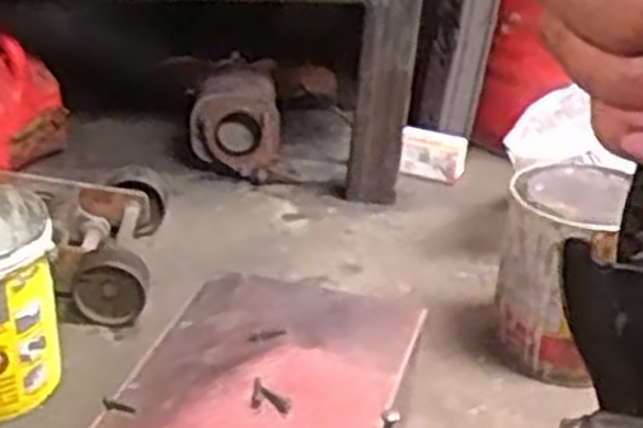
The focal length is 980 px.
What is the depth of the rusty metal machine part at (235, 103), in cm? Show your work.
Edges: (238, 52), (238, 175)
Actual span: about 18.7 cm
Apparent span = 175 - 52 = 123 px
Depth = focal length * actual span / apparent span = 980 * 18.7 / 123 = 149.0 cm
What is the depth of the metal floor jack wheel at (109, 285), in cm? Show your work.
Edges: (111, 243), (111, 327)
Actual span: about 10.1 cm
Apparent span = 327 - 243 = 84 px
Depth = focal length * actual span / apparent span = 980 * 10.1 / 84 = 117.8 cm
